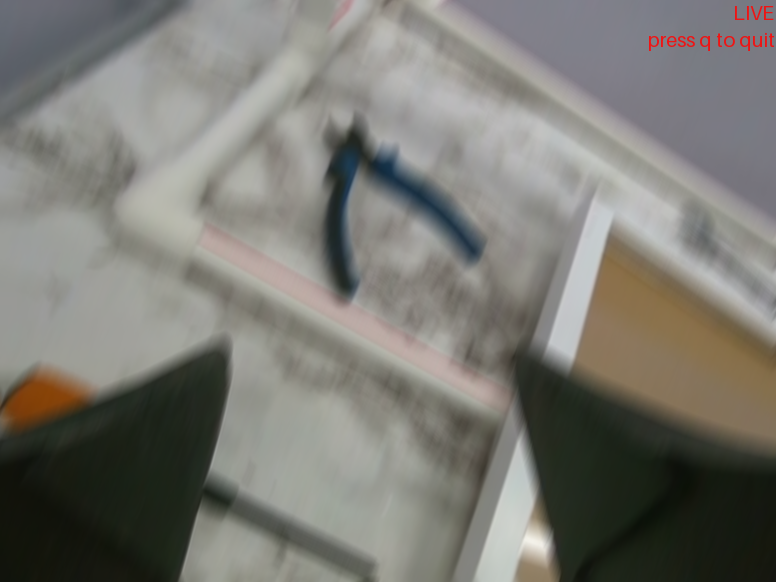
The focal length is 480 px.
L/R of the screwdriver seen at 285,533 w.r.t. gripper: Left
